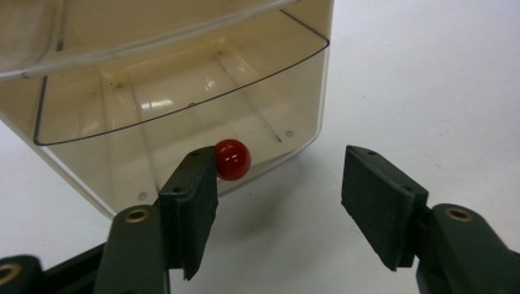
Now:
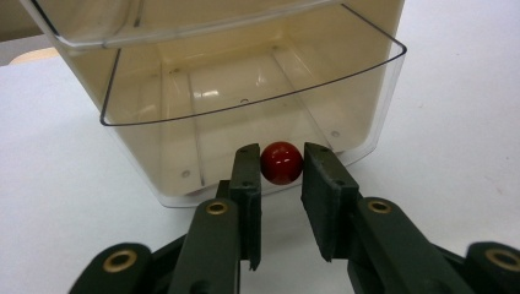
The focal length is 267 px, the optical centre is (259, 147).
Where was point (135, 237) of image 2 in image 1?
hidden
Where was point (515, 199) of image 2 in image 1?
[451, 171]
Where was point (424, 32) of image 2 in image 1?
[359, 26]
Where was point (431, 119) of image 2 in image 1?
[374, 107]
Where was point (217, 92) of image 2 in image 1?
[166, 101]
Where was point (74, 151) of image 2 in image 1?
[8, 189]
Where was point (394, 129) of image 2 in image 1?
[343, 121]
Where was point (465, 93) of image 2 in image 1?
[400, 80]
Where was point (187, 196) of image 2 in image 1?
hidden
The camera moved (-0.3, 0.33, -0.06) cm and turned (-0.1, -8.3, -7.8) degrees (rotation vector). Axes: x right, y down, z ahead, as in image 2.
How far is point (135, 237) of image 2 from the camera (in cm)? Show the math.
In image 1: hidden, so can't triangulate
Depth: about 15.1 cm
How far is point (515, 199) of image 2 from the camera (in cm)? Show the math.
In image 1: (451, 171)
Lens distortion: small
Corrected for the turn = (451, 171) rotated by (0.1, 8.3, 7.8) degrees = (511, 206)
Parallax in y = 206 - 199 = 7 px, too small to triangulate
Depth: about 14.3 cm
